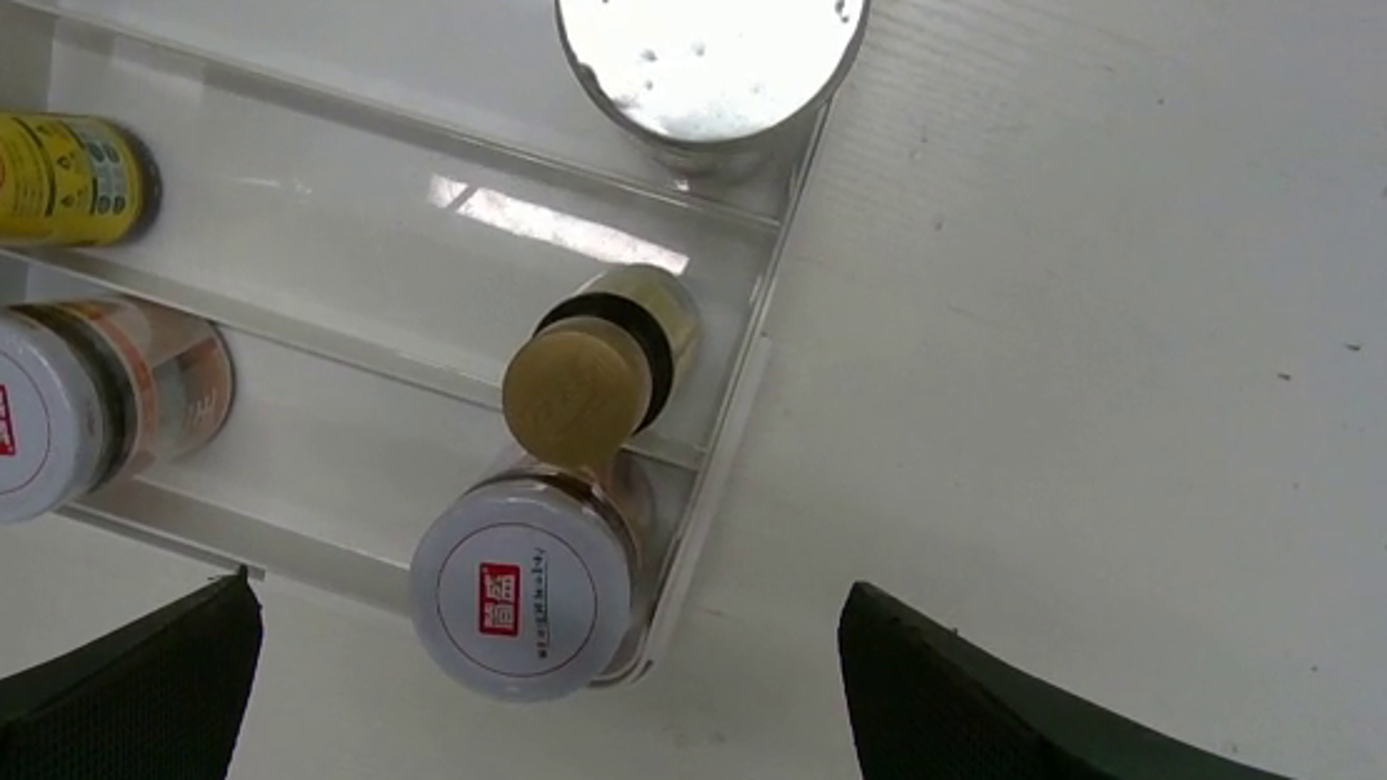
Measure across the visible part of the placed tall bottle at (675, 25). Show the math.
True span ≈ 5.5 cm
Edges: (558, 25), (865, 25)
Apparent span = 865 - 558 = 307 px
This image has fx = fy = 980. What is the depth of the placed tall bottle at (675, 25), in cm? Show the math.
Distance from the camera = focal length * true span / apparent span = 980 * 5.5 / 307 = 17.6 cm
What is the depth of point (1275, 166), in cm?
30.8
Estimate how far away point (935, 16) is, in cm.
30.8
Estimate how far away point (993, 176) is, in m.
0.32
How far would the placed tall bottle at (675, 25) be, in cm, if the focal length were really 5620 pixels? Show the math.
Distance from the camera = focal length * true span / apparent span = 5620 * 5.5 / 307 = 100.7 cm
